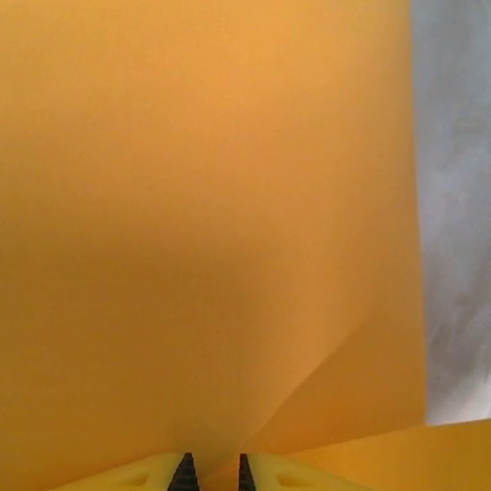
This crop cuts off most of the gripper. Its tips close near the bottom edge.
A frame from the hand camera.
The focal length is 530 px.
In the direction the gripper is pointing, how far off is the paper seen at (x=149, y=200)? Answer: 0.011 m
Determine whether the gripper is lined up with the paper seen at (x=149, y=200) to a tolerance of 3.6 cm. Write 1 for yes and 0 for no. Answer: 0
